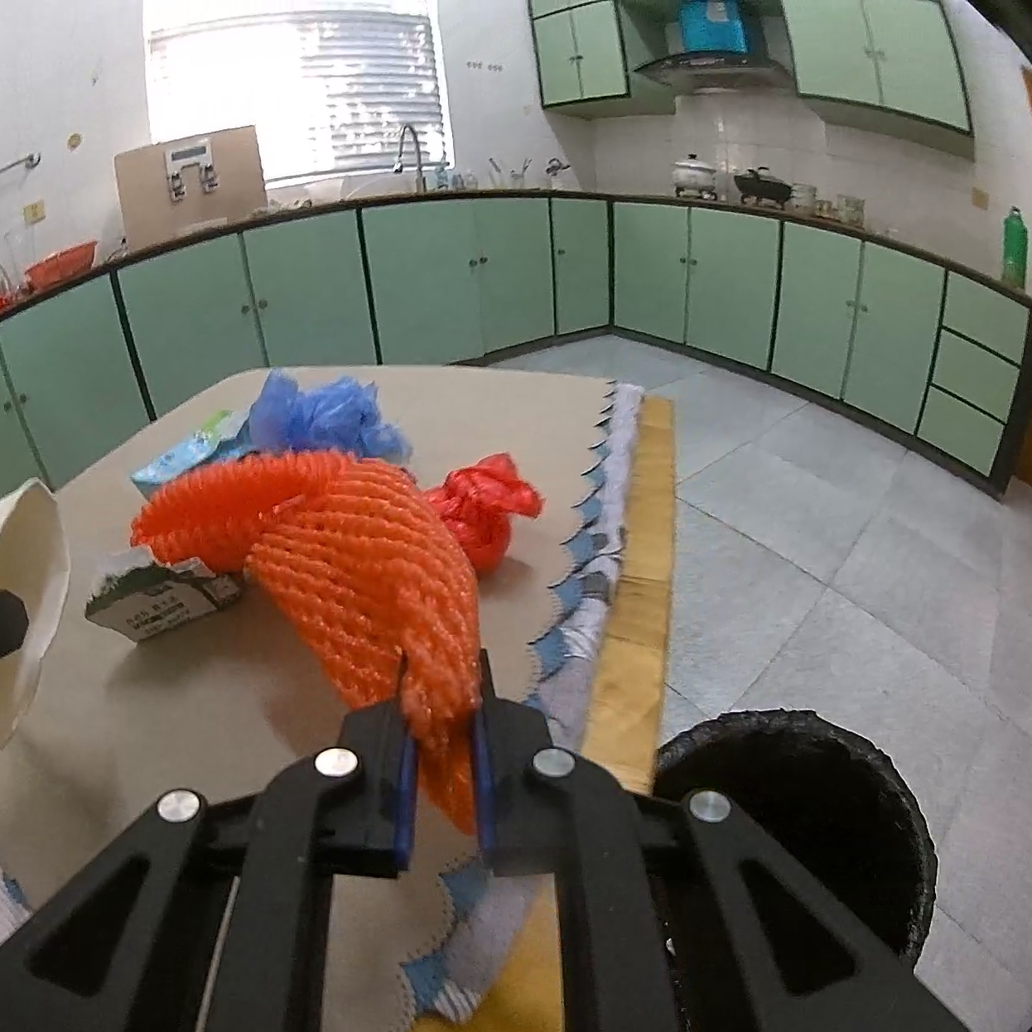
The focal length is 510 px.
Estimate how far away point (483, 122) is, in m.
1.957
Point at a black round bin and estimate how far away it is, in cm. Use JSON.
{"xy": [798, 829], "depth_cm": 36.0}
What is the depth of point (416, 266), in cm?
172.0
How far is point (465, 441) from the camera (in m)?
0.390
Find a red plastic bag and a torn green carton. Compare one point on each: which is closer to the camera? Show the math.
Red plastic bag: pixel (484, 504), depth ≈ 24.5 cm
Torn green carton: pixel (165, 600), depth ≈ 21.5 cm
Comparison: 21.5 < 24.5
Closer: torn green carton
